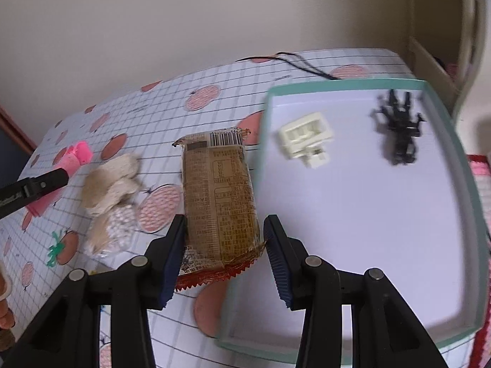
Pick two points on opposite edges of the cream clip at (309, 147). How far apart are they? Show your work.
True size ≈ 5.3 cm
Edge pixels: (296, 119), (319, 166)
Size in the image = √((319 − 296)² + (166 − 119)²) = 52 px
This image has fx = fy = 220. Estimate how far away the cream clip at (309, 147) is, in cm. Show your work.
Depth = focal length × true size / size in the image = 220 × 5.3 / 52 = 22.4 cm
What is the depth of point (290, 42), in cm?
41.5
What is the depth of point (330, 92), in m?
0.25
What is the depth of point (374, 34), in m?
0.33
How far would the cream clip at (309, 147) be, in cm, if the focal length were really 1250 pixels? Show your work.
Depth = focal length × true size / size in the image = 1250 × 5.3 / 52 = 127.4 cm
